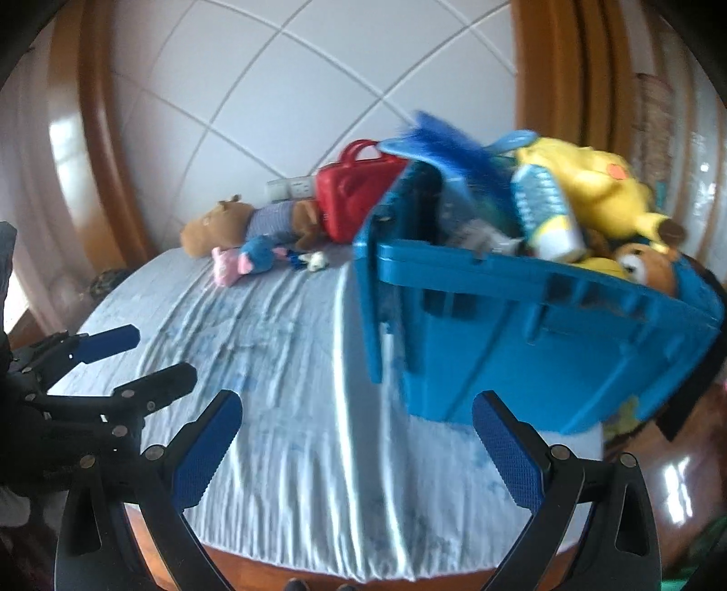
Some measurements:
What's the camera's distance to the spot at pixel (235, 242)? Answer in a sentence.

The depth of the spot at pixel (235, 242) is 30.8in.

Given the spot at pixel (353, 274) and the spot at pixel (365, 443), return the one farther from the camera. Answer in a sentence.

Of the spot at pixel (353, 274) and the spot at pixel (365, 443), the camera is farther from the spot at pixel (353, 274).

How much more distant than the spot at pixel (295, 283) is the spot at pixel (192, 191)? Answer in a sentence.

In this image, the spot at pixel (192, 191) is behind the spot at pixel (295, 283) by roughly 7.9in.

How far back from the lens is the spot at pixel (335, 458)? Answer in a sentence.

Looking through the camera, the spot at pixel (335, 458) is about 13.9in away.

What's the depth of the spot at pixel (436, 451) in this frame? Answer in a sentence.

The camera is separated from the spot at pixel (436, 451) by 13.7in.

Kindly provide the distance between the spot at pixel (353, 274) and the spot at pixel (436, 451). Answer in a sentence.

The spot at pixel (436, 451) lies at a distance from the spot at pixel (353, 274) of about 18.2in.

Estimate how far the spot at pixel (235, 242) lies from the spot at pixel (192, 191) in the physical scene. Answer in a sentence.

The distance from the spot at pixel (192, 191) to the spot at pixel (235, 242) is 15.3in.

